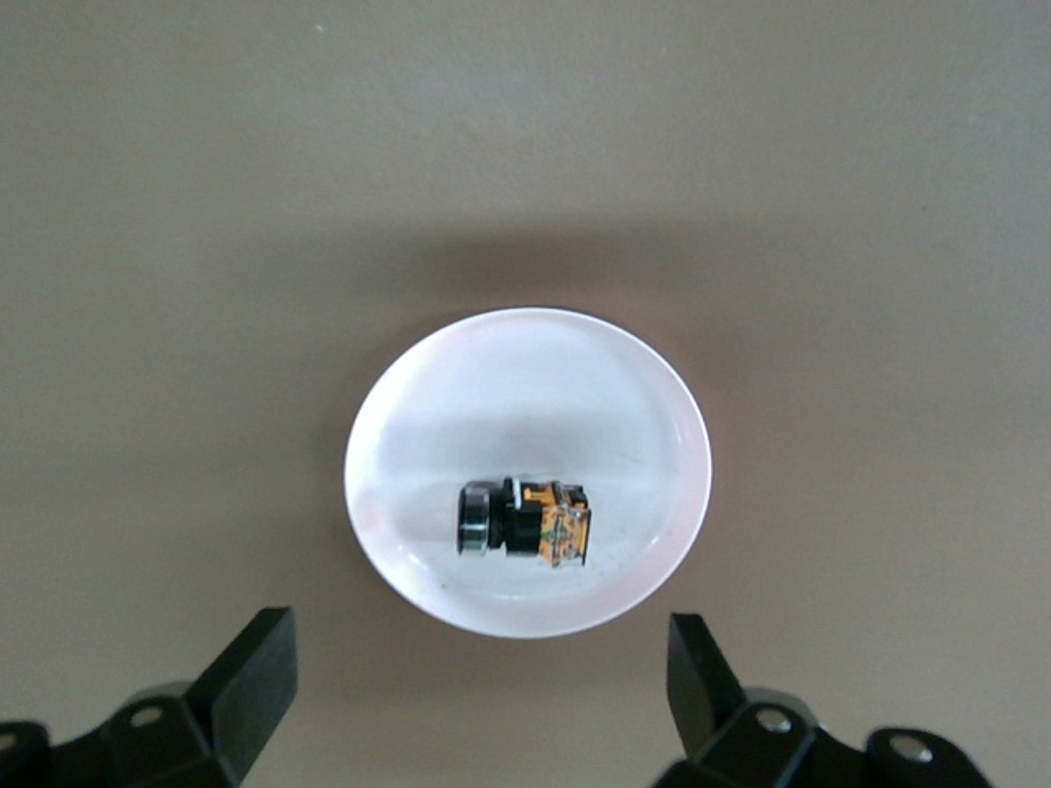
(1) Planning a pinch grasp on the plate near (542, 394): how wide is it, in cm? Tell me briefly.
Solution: The plate near (542, 394) measures 18 centimeters across.
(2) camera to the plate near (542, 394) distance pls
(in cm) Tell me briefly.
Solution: The plate near (542, 394) has a depth from the camera of 32 centimeters.
